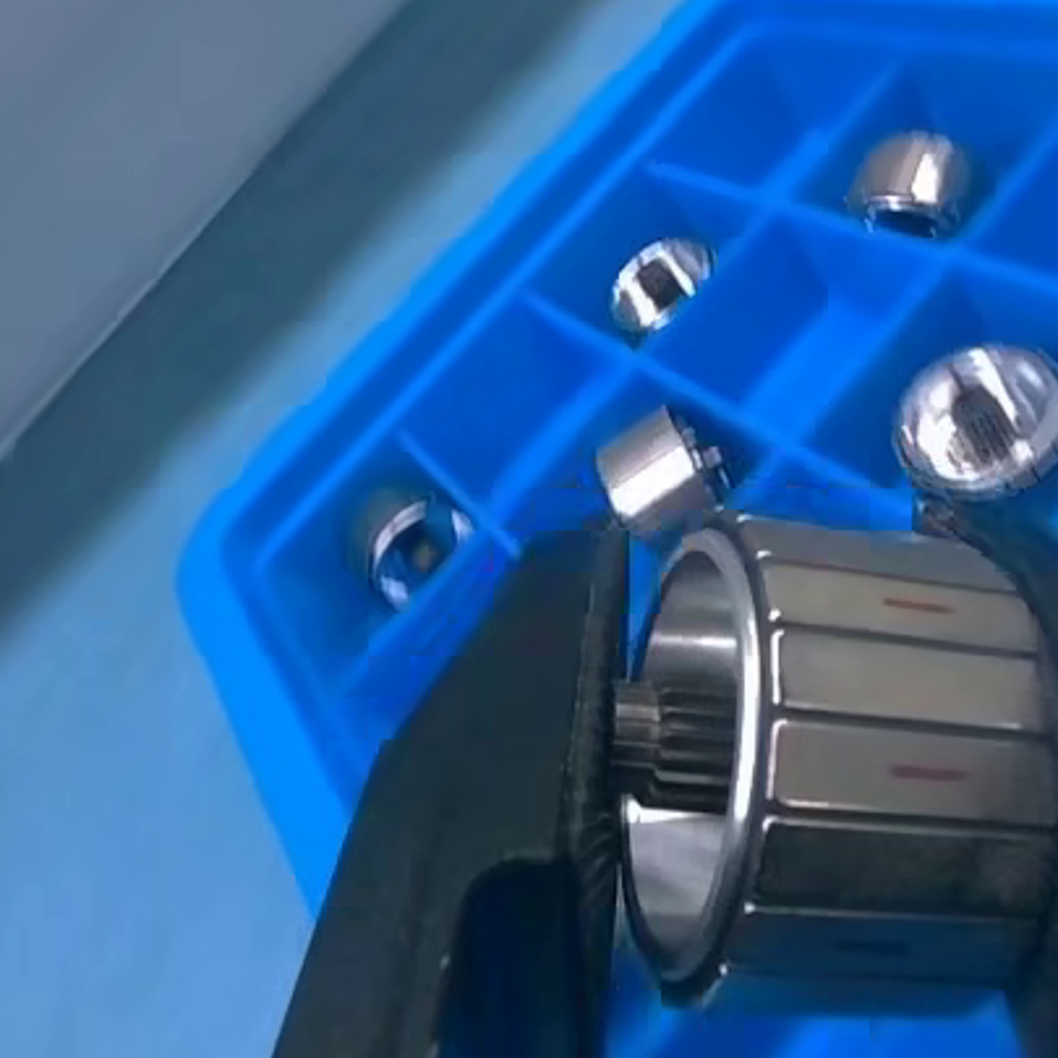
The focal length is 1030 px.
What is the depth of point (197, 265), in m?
0.56
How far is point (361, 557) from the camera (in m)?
0.27
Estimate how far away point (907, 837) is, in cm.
6.5
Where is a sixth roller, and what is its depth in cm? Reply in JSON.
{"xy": [832, 764], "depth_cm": 6.5}
